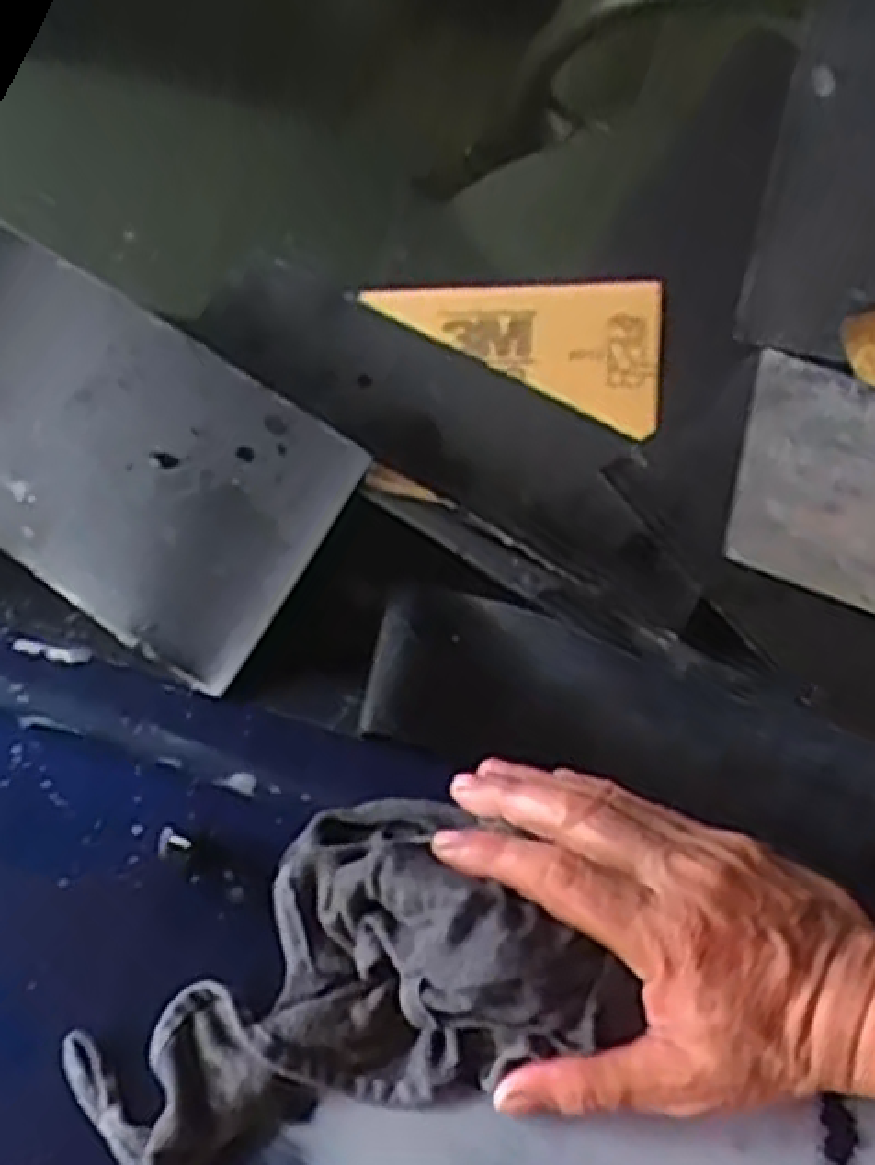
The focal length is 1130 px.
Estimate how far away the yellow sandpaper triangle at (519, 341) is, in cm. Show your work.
Endpoints: (358, 301), (664, 301)
Actual size ~ 15.0 cm
Size in pixels = 664 - 358 = 306 px
Distance from the camera = focal length * actual size / size in pixels = 1130 * 15.0 / 306 = 55.4 cm
